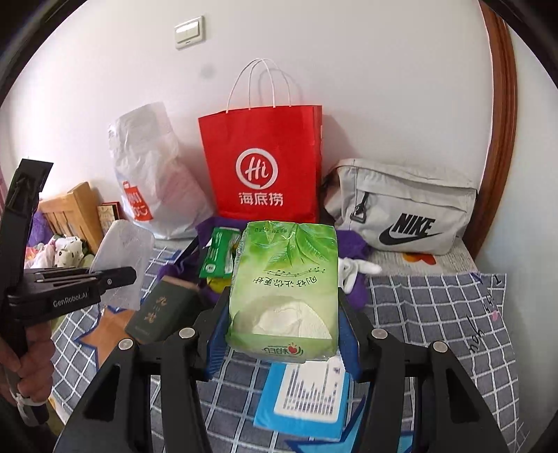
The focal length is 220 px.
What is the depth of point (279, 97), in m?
0.414
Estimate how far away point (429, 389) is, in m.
0.046
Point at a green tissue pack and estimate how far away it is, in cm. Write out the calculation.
Position in the image: (284, 289)
Edges: (231, 288), (337, 295)
Apparent span = √((337 - 231)² + (295 - 288)²) = 106 px
Real span ≈ 5.4 cm
Depth = focal length · real span / apparent span = 220 · 5.4 / 106 = 11.2 cm
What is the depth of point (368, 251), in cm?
43.1
